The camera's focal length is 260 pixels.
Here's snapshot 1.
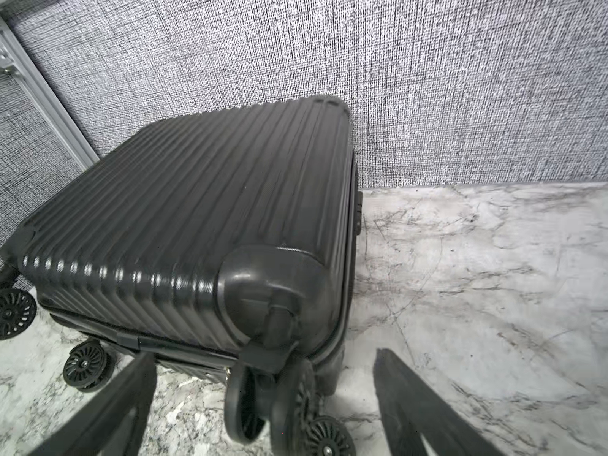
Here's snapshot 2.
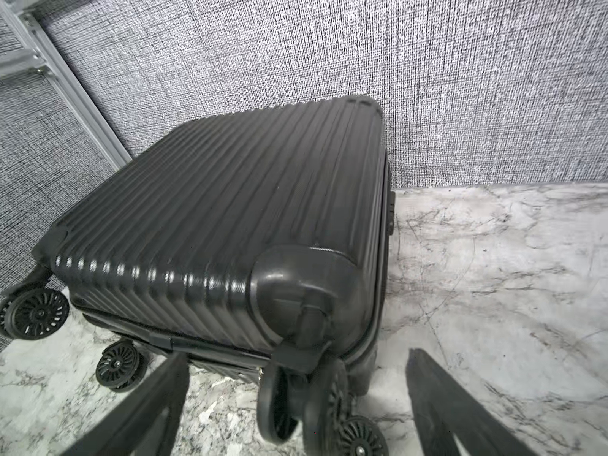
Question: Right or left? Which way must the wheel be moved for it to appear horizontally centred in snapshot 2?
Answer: right

